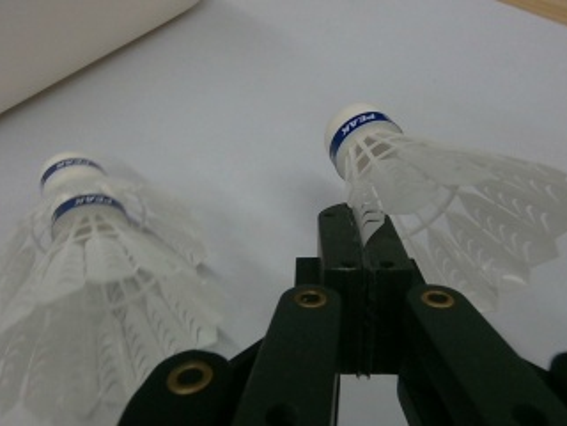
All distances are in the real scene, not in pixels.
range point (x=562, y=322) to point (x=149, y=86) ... 23.6 cm
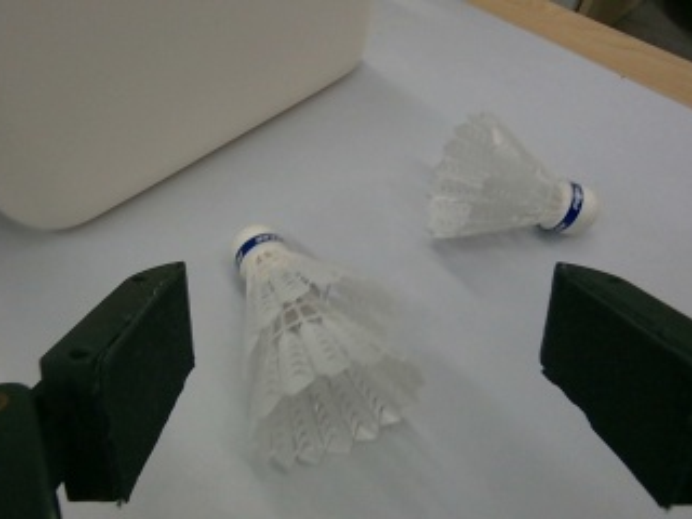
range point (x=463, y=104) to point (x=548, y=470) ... 22.0 cm
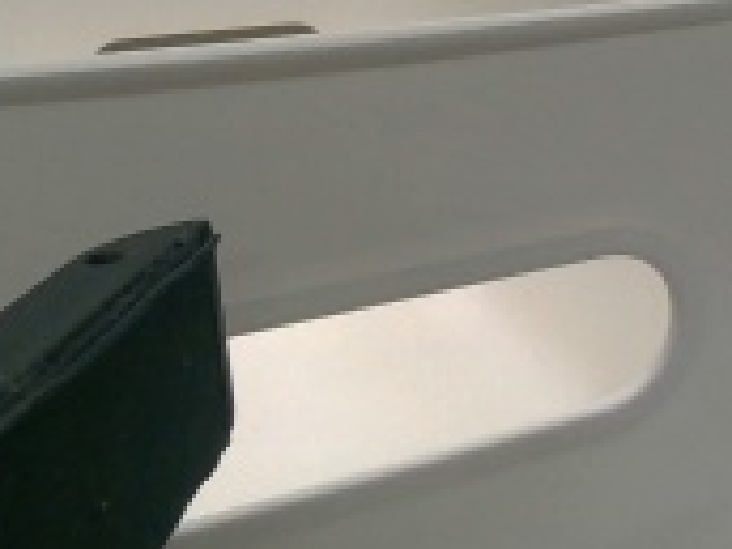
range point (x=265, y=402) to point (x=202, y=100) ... 21.2 cm
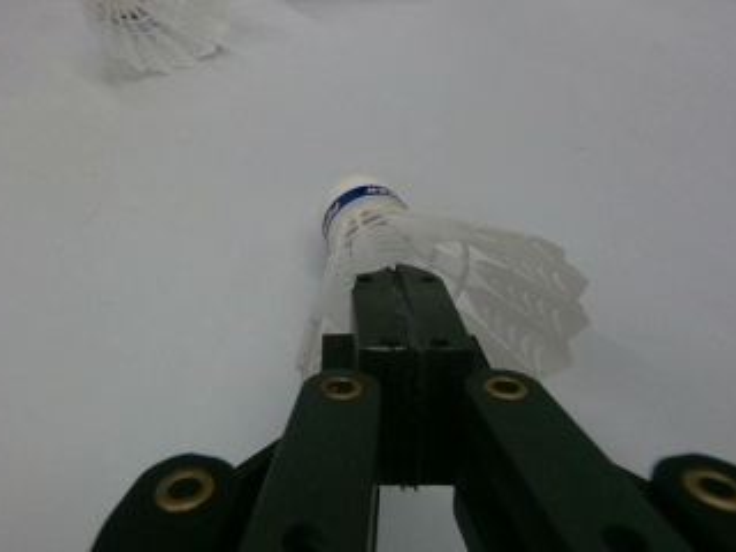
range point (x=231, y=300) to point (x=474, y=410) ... 9.7 cm
